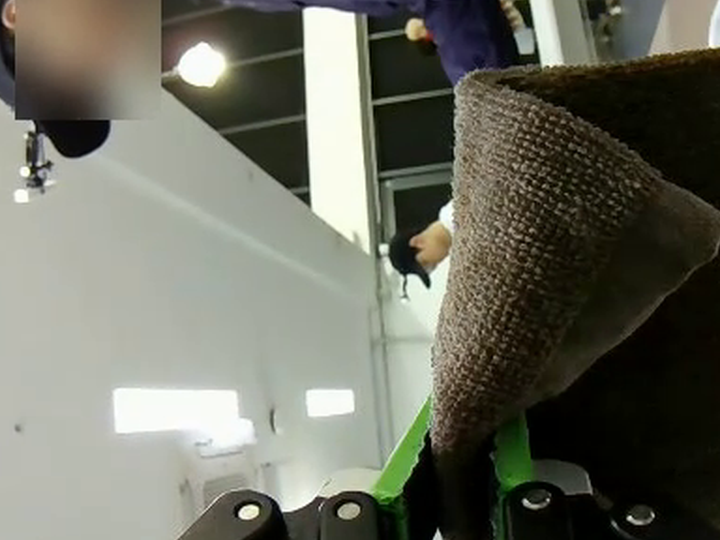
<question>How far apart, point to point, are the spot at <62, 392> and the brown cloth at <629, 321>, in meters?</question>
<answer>About 2.443m.</answer>
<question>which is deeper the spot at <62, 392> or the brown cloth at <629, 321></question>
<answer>The spot at <62, 392> is further away.</answer>
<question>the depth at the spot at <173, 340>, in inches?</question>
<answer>Maybe 118.9in.</answer>
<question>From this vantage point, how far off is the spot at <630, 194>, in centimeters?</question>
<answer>I'd estimate 10.1cm.</answer>
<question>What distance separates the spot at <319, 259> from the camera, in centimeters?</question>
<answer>Depth: 508.7cm.</answer>
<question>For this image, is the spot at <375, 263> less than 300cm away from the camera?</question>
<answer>Nope</answer>
